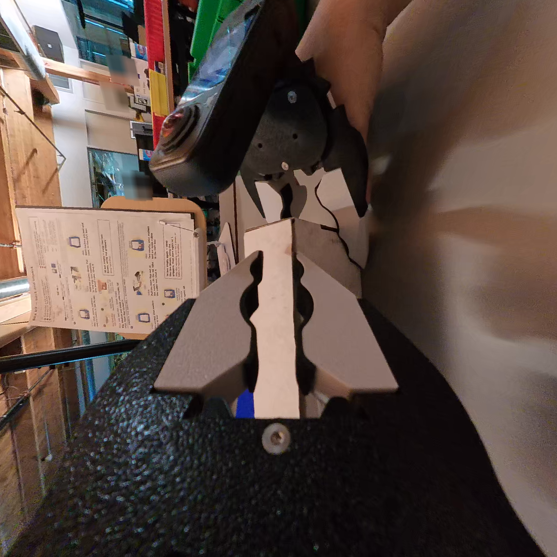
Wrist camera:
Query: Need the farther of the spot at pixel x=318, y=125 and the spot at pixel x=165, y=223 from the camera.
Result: Of the spot at pixel x=318, y=125 and the spot at pixel x=165, y=223, the more distant from the viewpoint is the spot at pixel x=165, y=223.
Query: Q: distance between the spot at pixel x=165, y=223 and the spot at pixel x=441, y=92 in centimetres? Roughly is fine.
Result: A string stretched from the spot at pixel x=165, y=223 to the spot at pixel x=441, y=92 would measure 51 centimetres.
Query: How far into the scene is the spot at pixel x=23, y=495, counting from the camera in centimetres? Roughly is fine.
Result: The spot at pixel x=23, y=495 lies at roughly 432 centimetres from the camera.
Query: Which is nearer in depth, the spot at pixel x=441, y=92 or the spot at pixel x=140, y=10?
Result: Of the spot at pixel x=441, y=92 and the spot at pixel x=140, y=10, the shallower in depth is the spot at pixel x=441, y=92.
